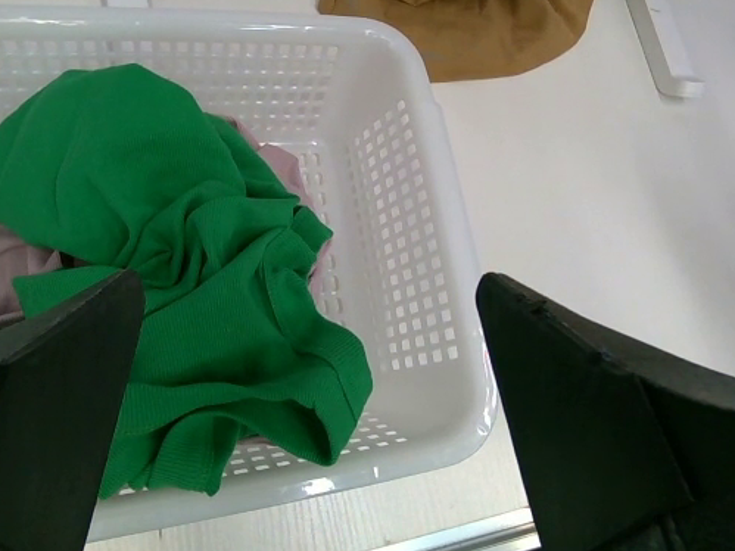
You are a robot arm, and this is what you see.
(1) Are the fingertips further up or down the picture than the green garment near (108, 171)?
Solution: down
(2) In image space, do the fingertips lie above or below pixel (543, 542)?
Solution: above
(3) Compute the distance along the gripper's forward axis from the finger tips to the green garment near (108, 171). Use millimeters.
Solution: approx. 117 millimeters
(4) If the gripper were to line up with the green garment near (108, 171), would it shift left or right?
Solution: left
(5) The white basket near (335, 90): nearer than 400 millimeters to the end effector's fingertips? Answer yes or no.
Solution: yes
